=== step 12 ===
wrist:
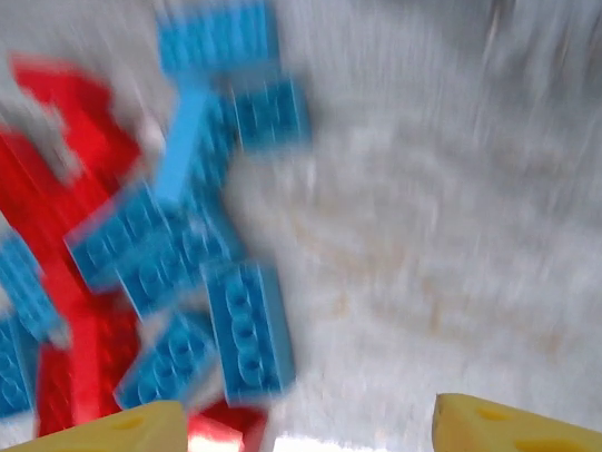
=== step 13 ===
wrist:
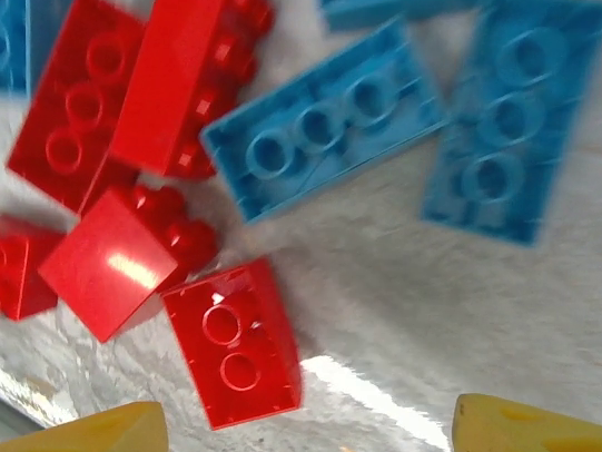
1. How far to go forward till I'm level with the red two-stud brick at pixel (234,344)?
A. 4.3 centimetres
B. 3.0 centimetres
A
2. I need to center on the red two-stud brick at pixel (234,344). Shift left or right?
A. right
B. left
B
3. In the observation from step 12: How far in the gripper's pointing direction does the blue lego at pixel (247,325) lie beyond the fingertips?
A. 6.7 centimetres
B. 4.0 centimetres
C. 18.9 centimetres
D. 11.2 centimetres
D
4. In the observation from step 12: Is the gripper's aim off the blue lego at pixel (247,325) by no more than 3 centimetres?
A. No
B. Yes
A
